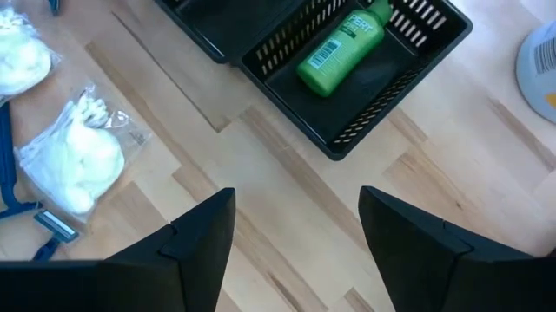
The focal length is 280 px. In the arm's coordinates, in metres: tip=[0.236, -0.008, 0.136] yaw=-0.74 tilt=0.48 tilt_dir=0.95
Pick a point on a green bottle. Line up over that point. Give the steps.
Green bottle: at (341, 50)
Spot straight below the gripper: (298, 195)
Gap right in the image ≈ 0.037 m
Gap up in the image ≈ 0.126 m
Image right, in the arm's axes = (cos(yaw), sin(yaw)) = (cos(-0.74), sin(-0.74)) = (0.738, -0.674)
Image up, in the arm's axes = (-sin(yaw), cos(yaw)) = (0.674, 0.738)
Move = gap right × image right + gap up × image up = 0.037 × (0.738, -0.674) + 0.126 × (0.674, 0.738) = (0.112, 0.068) m
New position = tip + move = (0.236, -0.008) + (0.112, 0.068) = (0.348, 0.060) m
Distance to move = √(0.112² + 0.068²) = 0.131 m
Lined up to begin with (within 0.02 m)? 0.131 ≥ 0.02, so no
